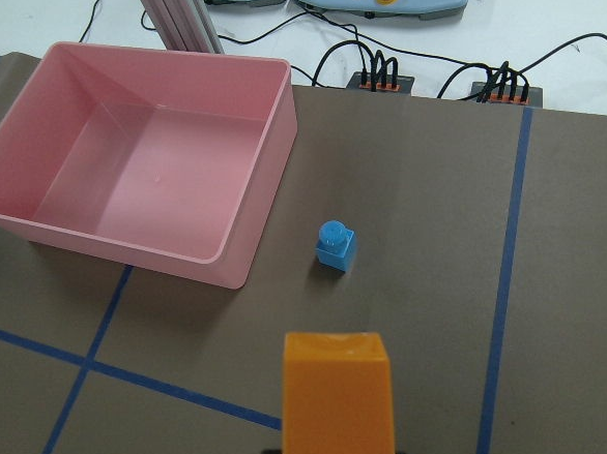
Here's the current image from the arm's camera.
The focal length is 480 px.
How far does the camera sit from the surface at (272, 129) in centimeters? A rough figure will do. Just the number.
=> 50
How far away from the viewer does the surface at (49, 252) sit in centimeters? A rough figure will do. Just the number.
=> 57
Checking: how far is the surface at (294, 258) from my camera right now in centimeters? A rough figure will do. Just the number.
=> 52
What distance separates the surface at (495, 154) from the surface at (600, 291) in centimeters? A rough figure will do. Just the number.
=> 17
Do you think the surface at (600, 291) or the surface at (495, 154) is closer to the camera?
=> surface at (600, 291)
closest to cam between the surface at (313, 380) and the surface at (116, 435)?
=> surface at (313, 380)
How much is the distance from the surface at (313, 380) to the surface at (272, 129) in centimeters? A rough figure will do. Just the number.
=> 39
